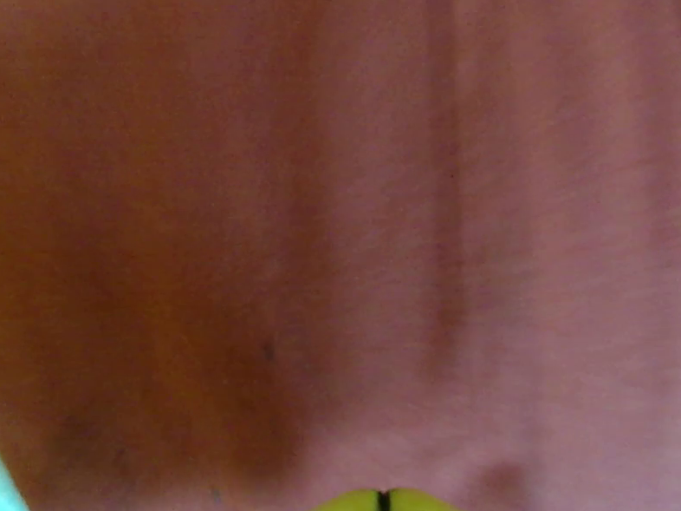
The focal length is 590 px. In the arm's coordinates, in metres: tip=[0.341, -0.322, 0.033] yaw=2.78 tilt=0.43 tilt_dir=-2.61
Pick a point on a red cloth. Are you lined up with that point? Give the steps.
Red cloth: pixel (368, 116)
Spot straight below the gripper: (306, 425)
Gap right in the image ≈ 0.012 m
Gap up in the image ≈ 0.060 m
Image right, in the arm's axes = (cos(yaw), sin(yaw)) = (cos(2.78), sin(2.78)) = (-0.935, 0.354)
Image up, in the arm's axes = (-sin(yaw), cos(yaw)) = (-0.354, -0.935)
Move = gap right × image right + gap up × image up = 0.012 × (-0.935, 0.354) + 0.060 × (-0.354, -0.935) = (-0.032, -0.052) m
Target = tip + move = (0.341, -0.322) + (-0.032, -0.052) = (0.309, -0.374) m
Length of the move = √((-0.032)² + (-0.052)²) = 0.061 m
Lined up (within 0.02 m)? 0.061 ≥ 0.02, so no
